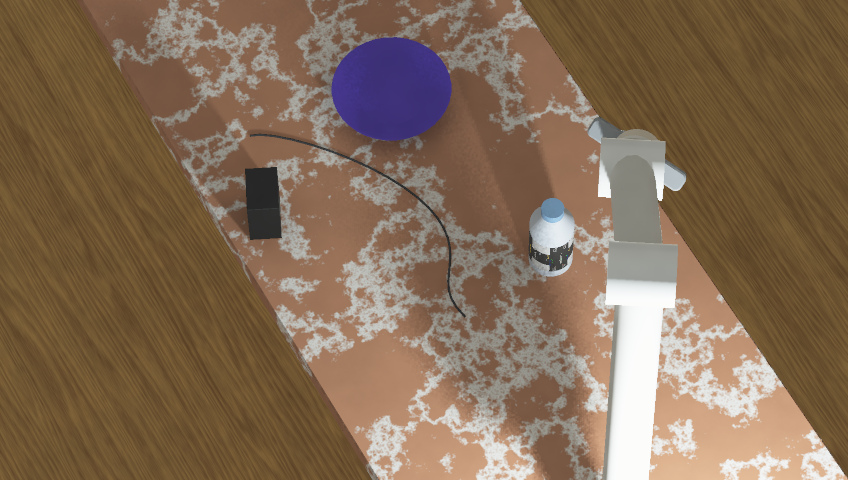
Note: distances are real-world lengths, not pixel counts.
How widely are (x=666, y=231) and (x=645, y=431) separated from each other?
583 mm

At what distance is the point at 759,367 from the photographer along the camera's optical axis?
468.5 cm

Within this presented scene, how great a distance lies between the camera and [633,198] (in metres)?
4.210

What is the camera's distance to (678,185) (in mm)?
4511

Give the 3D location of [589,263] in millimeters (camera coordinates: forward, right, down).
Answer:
(4760, 220, 31)

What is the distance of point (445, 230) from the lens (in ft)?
15.690

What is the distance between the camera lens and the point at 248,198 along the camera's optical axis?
4.716 metres

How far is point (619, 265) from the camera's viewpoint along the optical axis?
4042 millimetres

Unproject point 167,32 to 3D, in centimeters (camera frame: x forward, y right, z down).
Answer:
(493.6, -35.3, -28.6)

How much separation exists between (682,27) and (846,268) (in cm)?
51.3

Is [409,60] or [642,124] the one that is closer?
[409,60]

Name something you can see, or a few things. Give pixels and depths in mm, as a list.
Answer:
- plate (391,88): 4886 mm

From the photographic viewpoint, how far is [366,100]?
487.7cm

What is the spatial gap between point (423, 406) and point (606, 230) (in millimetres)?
356

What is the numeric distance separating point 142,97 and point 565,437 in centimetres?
76.5

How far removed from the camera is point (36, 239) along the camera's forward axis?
5.735 metres

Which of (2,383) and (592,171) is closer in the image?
(592,171)

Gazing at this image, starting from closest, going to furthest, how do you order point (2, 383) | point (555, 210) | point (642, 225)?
point (642, 225), point (555, 210), point (2, 383)
